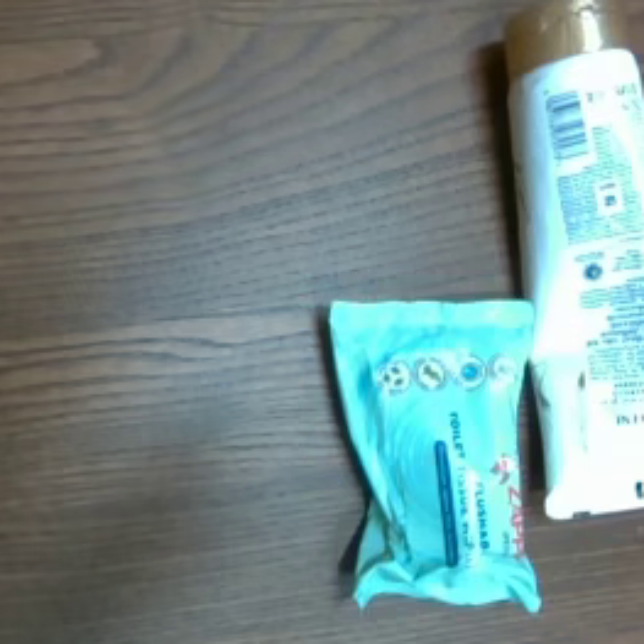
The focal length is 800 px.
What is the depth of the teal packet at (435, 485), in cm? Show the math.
True size: about 12.1 cm
Edge pixels: (431, 302), (439, 601)
Apparent size = sqrt((439 - 431)^2 + (601 - 302)^2) = 299 px
Depth = focal length * true size / apparent size = 800 * 12.1 / 299 = 32.4 cm
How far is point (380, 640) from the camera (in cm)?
34.2
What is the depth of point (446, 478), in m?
0.318
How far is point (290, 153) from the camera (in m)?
0.343
